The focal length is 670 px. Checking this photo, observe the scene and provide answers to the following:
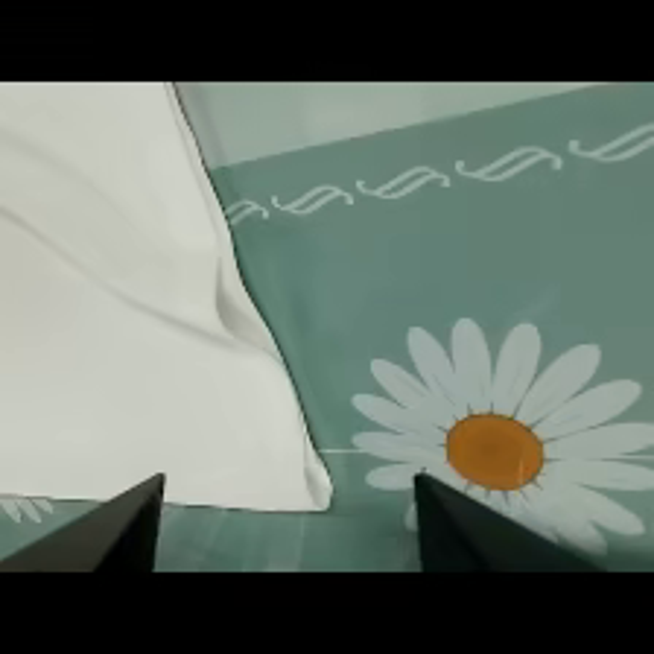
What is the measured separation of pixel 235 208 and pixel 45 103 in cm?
9.4

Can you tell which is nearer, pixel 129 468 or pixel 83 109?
pixel 83 109

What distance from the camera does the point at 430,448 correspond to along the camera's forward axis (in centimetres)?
29.6

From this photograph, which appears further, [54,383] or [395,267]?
[54,383]

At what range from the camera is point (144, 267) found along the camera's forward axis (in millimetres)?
306

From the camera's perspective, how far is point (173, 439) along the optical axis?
357mm

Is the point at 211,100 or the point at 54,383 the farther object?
the point at 54,383

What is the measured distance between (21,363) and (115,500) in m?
0.23

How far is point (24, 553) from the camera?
138 mm

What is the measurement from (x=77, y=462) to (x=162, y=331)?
0.13 m

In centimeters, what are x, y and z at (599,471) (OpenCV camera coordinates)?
(12.7, 4.3, 27.0)

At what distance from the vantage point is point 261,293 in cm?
29.0

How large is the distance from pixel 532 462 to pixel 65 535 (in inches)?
7.93

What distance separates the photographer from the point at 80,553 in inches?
5.43

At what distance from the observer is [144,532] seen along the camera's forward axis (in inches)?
6.82

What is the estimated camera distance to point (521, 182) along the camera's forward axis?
0.23m

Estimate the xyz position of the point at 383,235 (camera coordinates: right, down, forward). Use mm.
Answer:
(38, -49, 255)

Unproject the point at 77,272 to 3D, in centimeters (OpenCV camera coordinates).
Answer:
(-10.0, -4.4, 32.4)

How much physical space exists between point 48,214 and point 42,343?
0.249 ft

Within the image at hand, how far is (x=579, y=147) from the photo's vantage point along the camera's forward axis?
0.705 ft

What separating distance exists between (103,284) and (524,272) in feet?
0.62
